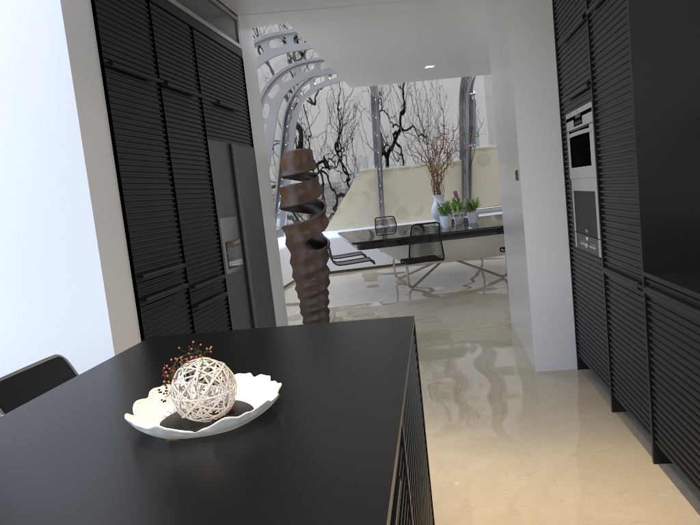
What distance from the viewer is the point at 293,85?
860 centimetres

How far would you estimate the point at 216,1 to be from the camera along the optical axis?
15.0 ft

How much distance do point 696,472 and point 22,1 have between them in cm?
337

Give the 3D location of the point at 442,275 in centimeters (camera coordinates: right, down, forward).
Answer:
(137, 20, 895)

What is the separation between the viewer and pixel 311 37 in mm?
6015

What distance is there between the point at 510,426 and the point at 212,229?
230 centimetres

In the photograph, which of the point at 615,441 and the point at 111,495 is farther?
the point at 615,441

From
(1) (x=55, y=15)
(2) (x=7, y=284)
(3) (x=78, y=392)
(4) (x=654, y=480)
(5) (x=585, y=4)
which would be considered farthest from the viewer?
(5) (x=585, y=4)

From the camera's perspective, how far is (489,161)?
1086 centimetres

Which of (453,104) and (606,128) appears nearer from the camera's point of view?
(606,128)

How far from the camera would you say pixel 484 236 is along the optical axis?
7628 millimetres

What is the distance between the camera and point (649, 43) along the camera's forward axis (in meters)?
2.46

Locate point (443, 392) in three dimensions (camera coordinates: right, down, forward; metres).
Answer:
(0.60, 0.83, 3.89)

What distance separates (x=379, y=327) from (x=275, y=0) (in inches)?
144

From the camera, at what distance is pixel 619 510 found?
2.33 metres

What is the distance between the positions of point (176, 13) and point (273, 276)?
93.1 inches

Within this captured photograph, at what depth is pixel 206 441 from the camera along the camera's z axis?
1.19m

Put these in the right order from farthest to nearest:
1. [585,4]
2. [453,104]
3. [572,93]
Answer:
[453,104], [572,93], [585,4]

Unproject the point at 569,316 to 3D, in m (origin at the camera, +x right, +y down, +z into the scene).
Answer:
(1.45, 0.36, 4.02)

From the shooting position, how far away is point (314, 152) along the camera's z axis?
1049cm

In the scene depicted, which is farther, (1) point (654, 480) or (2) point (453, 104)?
(2) point (453, 104)

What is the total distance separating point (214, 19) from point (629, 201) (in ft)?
12.5

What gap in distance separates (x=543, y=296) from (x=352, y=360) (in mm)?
2678
